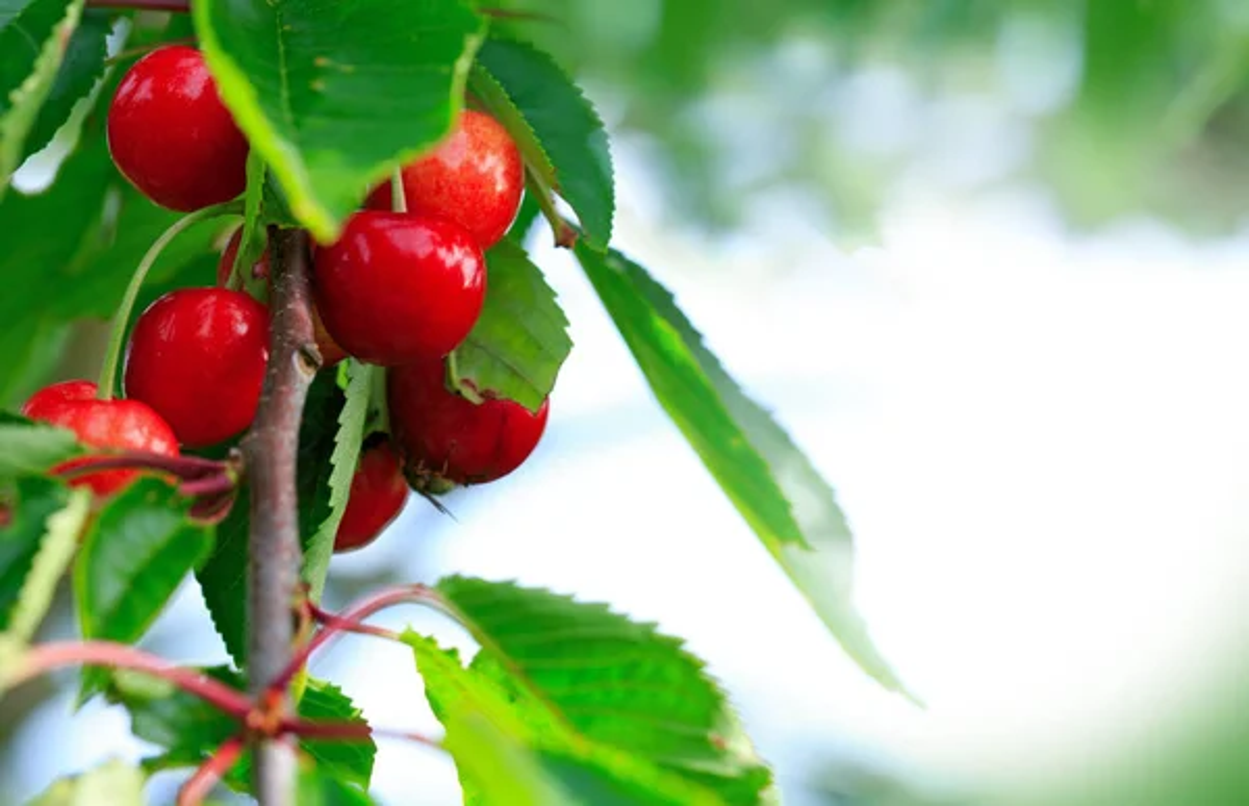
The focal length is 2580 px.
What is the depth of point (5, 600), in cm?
27.7
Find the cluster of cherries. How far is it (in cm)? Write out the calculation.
Position in the image: (352, 296)
Edges: (111, 150), (544, 405)
Span in the image = sqrt((544 - 111)^2 + (405 - 150)^2) = 503 px
True span: about 6.4 cm
Depth = focal length * true span / span in the image = 2580 * 6.4 / 503 = 32.8 cm
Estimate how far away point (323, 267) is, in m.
0.323
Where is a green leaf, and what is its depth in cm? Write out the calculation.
Position in the image: (740, 452)
Edges: (590, 248), (902, 690)
Span in the image = sqrt((902 - 590)^2 + (690 - 248)^2) = 541 px
True span: about 7.7 cm
Depth = focal length * true span / span in the image = 2580 * 7.7 / 541 = 36.7 cm
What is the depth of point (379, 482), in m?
0.369
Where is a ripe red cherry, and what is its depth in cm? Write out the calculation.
Position in the image: (400, 286)
Edges: (313, 292), (483, 280)
Span in the image = sqrt((483 - 313)^2 + (292 - 280)^2) = 170 px
True span: about 2.1 cm
Depth = focal length * true span / span in the image = 2580 * 2.1 / 170 = 31.9 cm
